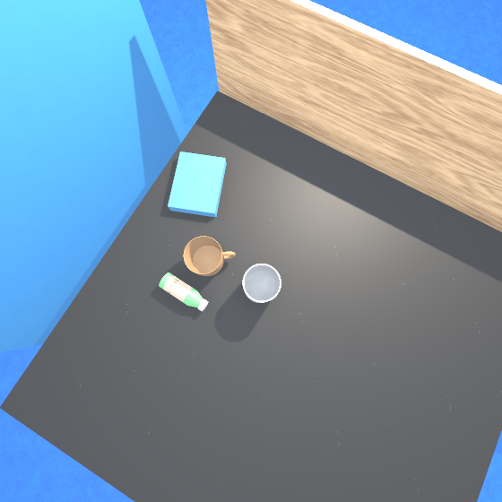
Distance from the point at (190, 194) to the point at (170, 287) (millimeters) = 269 mm
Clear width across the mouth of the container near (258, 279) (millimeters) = 86 mm
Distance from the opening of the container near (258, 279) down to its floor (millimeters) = 109 mm
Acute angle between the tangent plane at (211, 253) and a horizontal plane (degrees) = 0°
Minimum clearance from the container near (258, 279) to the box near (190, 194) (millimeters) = 193 mm
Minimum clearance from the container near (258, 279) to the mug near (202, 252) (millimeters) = 57 mm
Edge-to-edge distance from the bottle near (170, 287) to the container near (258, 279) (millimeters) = 101 mm
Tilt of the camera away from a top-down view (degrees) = 12°
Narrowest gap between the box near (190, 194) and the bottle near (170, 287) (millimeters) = 183 mm
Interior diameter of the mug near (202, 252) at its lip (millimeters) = 97 mm
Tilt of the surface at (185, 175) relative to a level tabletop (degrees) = 0°
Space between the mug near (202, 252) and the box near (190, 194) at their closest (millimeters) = 82 mm
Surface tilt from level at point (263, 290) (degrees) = 0°
